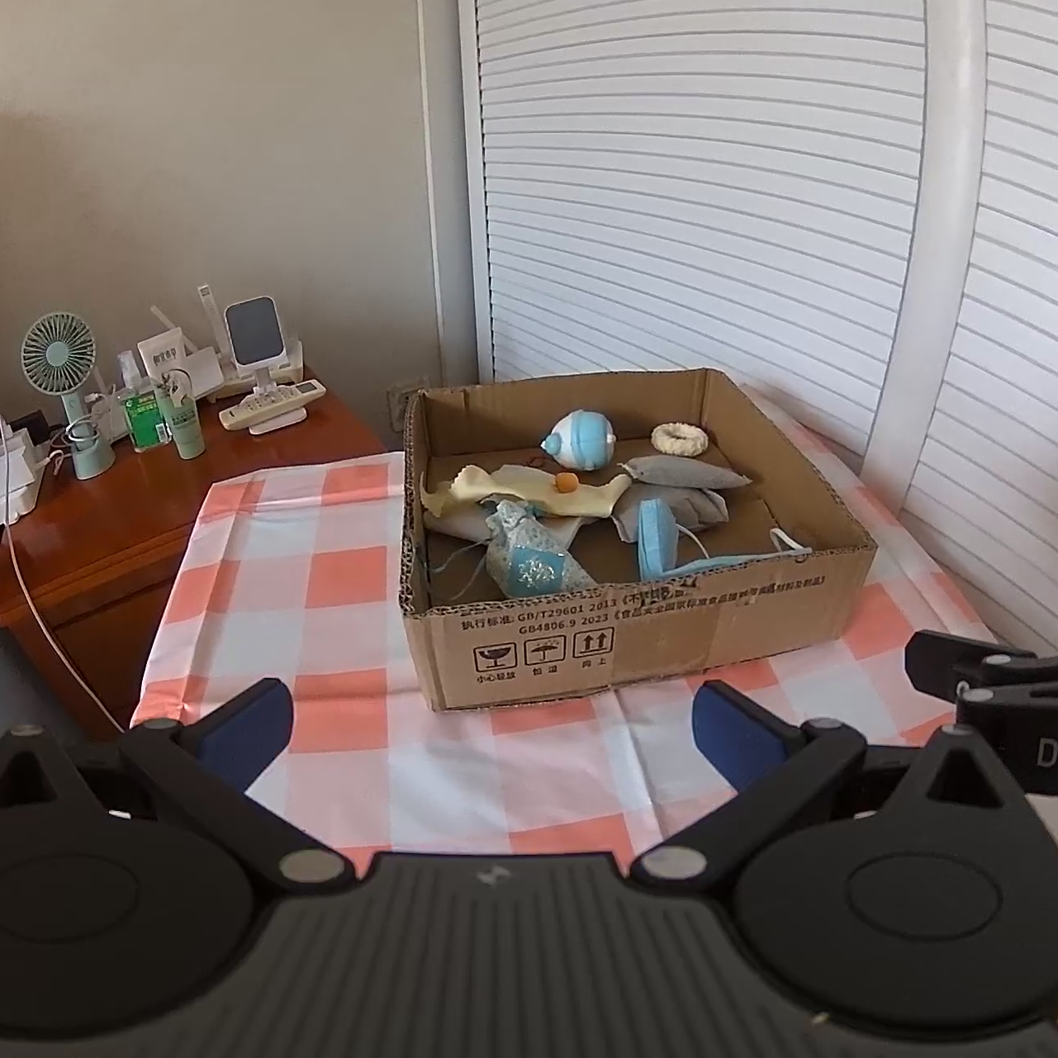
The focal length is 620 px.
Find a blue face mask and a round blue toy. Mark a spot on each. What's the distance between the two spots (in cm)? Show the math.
Blue face mask: pixel (656, 547), depth ≈ 31.7 cm
Round blue toy: pixel (577, 437), depth ≈ 43.3 cm
Gap across the image ≈ 8.0 cm
Depth gap = 43.3 - 31.7 = 11.6 cm
Distance = sqrt(gap across the image^2 + depth gap^2) = sqrt(8.0^2 + 11.6^2) = 14.1 cm
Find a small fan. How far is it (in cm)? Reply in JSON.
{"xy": [58, 369], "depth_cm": 57.5}
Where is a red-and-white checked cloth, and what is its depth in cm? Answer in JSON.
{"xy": [334, 555], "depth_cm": 41.9}
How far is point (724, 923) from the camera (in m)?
0.048
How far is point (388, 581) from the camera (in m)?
0.397
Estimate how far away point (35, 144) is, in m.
0.526
